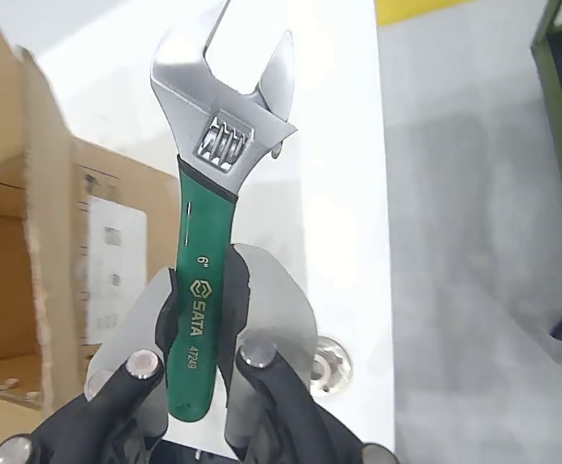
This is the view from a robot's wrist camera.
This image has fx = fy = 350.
distance the surface at (113,46) to the surface at (393,431) (inches):
23.1
range to the surface at (154,263) (inches):
13.8
camera range to the surface at (318,246) (inches):
13.9
lens-to-surface at (113,46) distance (inches):
19.3
the surface at (102,151) depth (inches):
12.0
the surface at (404,153) to the surface at (393,431) depth separation (inches):
24.6
